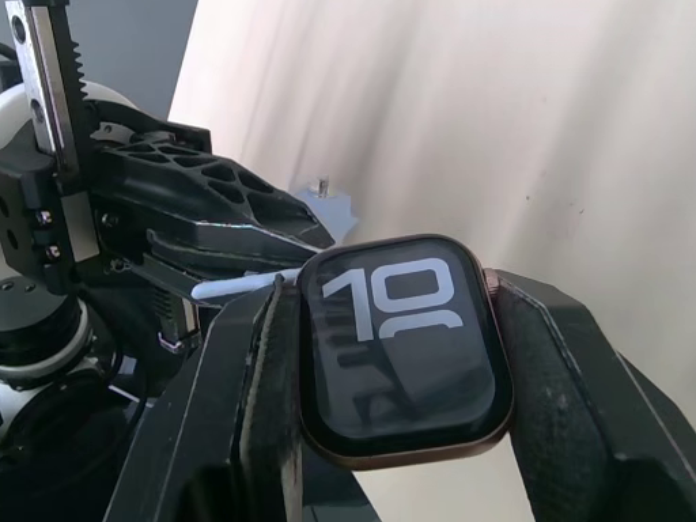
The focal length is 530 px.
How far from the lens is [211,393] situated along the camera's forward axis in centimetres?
6.5

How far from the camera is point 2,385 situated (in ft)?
0.953

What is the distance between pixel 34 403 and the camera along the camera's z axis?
0.295 meters

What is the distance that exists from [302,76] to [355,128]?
91 mm

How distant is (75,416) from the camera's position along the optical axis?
304 mm

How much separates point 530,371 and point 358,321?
29 millimetres

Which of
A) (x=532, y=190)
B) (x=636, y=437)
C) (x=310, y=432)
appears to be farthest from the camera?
(x=532, y=190)

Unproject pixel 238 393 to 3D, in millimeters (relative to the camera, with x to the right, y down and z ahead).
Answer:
(-13, 16, 65)

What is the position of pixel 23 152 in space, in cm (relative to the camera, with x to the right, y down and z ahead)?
(-8.6, -2.8, 13.7)

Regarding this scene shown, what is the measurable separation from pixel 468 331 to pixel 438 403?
0.013 meters

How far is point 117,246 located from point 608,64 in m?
0.145

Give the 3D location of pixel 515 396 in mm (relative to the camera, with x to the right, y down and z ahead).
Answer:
(25, 20, 83)

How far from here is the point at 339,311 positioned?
9.4 cm

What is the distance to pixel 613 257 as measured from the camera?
0.140 m

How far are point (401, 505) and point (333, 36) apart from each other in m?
0.244

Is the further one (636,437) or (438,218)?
(438,218)

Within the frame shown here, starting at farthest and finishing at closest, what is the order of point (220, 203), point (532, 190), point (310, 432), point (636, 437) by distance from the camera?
point (532, 190) → point (220, 203) → point (310, 432) → point (636, 437)

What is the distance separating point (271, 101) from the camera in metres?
0.372

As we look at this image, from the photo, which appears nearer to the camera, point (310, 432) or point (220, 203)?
point (310, 432)

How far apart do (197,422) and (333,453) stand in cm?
2.5

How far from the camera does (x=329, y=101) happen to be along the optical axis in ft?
0.971

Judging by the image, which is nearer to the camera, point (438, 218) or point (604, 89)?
point (604, 89)

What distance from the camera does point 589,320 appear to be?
76 millimetres
